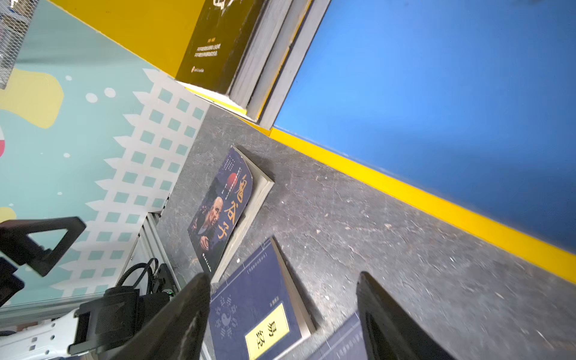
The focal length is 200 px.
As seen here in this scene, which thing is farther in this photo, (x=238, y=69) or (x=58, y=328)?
(x=58, y=328)

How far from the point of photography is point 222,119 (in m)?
0.51

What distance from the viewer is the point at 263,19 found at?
0.14 metres

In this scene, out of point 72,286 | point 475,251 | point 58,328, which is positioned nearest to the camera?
point 475,251

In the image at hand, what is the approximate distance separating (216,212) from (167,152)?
336 mm

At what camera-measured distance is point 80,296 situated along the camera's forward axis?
1.953ft

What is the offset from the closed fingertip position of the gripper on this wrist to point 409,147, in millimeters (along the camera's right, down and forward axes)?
(70, -63, 16)

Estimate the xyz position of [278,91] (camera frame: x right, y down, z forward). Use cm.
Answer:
(-0.4, -6.4, 17.0)

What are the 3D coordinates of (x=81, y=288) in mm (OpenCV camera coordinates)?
(-596, 323, 594)

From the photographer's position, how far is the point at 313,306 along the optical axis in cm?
26.0

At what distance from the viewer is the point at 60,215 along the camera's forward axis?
1.652 ft

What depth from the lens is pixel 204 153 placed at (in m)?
0.52

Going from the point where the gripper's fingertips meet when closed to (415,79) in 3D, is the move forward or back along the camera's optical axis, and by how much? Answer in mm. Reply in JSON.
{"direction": "forward", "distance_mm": 22}

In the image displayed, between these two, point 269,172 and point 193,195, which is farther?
point 193,195

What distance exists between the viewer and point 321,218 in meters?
0.28

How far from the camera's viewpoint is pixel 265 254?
0.32 m

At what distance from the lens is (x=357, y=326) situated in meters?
0.22

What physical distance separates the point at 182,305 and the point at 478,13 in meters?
0.19

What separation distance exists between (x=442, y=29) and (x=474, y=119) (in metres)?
0.06

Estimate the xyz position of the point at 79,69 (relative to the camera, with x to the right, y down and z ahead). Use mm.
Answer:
(-446, -210, 439)

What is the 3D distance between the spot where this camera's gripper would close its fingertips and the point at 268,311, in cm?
22.7

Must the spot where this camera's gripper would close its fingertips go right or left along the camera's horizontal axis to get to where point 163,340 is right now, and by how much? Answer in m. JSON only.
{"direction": "left", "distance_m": 0.034}

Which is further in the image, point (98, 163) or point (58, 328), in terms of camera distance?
point (98, 163)

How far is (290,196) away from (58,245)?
28.0 cm

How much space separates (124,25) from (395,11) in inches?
9.52

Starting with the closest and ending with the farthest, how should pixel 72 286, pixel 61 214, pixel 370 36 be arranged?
pixel 370 36 < pixel 61 214 < pixel 72 286

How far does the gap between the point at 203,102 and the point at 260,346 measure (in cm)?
60.5
